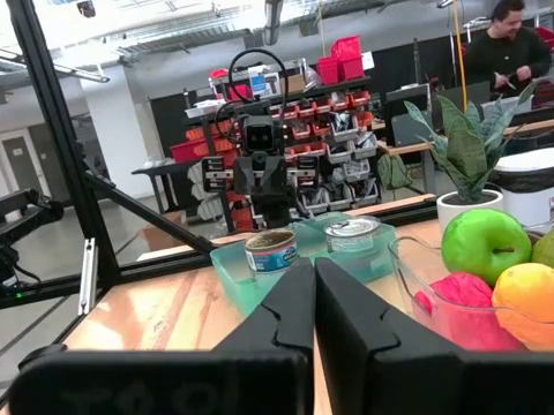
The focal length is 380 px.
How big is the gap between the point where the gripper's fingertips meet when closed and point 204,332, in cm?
44.3

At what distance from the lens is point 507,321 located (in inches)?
11.06

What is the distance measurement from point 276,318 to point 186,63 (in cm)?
529.1

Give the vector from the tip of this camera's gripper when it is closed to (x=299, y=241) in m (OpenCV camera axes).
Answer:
(0.032, 0.044, 0.589)

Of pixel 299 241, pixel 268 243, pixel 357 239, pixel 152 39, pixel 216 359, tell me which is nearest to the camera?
pixel 216 359

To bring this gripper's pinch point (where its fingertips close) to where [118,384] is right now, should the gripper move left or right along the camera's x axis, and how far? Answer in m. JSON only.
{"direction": "left", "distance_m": 0.025}

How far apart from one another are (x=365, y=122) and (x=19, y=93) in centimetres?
445.8

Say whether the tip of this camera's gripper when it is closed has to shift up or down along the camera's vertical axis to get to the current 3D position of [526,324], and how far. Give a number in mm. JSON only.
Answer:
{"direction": "down", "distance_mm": 66}

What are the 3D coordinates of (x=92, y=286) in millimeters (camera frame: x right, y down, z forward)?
(-344, 148, 692)

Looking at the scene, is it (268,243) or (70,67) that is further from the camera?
(70,67)

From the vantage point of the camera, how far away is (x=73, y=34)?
4223 millimetres

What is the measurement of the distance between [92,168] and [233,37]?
459.8 centimetres

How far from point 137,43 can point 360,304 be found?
17.262ft

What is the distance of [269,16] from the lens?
175.47 inches

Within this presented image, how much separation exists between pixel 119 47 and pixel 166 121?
1.506 metres

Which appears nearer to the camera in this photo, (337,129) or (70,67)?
(337,129)

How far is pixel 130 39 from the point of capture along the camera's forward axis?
4.581 meters

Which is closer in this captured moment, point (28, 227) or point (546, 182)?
point (28, 227)

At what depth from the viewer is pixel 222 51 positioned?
485.9cm

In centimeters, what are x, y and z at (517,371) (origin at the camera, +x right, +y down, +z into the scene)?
(2.2, 1.5, 3.5)

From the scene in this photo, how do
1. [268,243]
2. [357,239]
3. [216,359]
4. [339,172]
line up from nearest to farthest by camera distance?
[216,359] < [357,239] < [268,243] < [339,172]

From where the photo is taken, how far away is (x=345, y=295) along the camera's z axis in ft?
0.258

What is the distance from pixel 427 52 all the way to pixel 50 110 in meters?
4.894

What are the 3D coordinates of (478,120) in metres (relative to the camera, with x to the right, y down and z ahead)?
(0.294, -0.127, 0.546)

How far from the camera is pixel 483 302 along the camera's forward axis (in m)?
0.304

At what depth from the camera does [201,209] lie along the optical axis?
290.5 centimetres

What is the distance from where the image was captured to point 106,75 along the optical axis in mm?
4828
